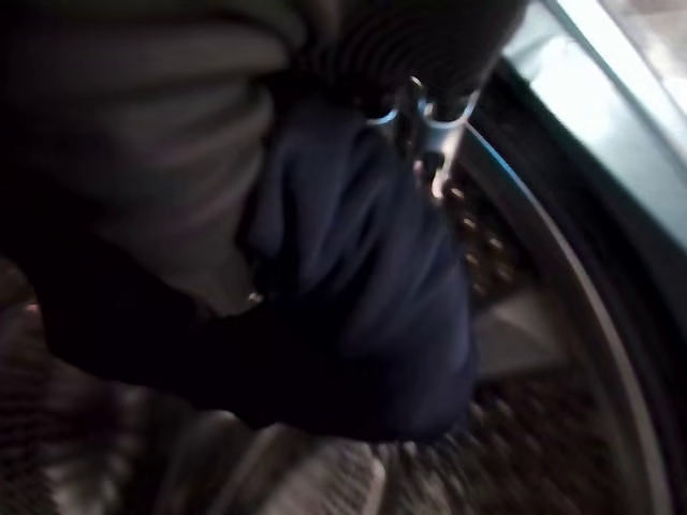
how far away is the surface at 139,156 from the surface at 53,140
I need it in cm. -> 1.6 centimetres
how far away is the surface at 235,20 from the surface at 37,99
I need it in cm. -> 3.8 centimetres
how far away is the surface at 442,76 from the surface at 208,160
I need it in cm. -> 5.8 centimetres
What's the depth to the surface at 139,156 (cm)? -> 6.9 centimetres
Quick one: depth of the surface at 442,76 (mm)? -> 80 millimetres
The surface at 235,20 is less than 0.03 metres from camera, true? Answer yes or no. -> no
